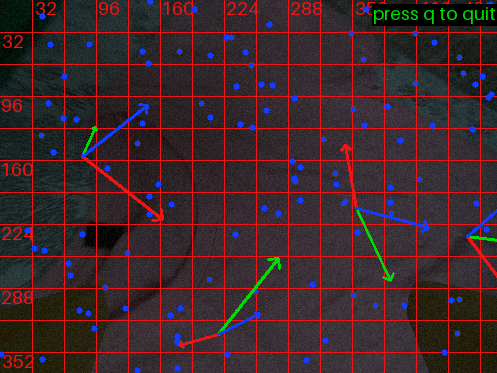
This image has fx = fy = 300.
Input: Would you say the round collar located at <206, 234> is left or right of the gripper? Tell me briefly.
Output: My answer: left.
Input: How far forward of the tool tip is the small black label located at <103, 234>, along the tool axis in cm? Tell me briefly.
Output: Approximately 9.3 centimetres.
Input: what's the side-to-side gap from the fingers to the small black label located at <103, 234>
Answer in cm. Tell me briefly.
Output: 9.8 centimetres to the left, approximately.
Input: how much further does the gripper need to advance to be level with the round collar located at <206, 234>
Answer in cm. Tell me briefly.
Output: 11.5 centimetres ahead.
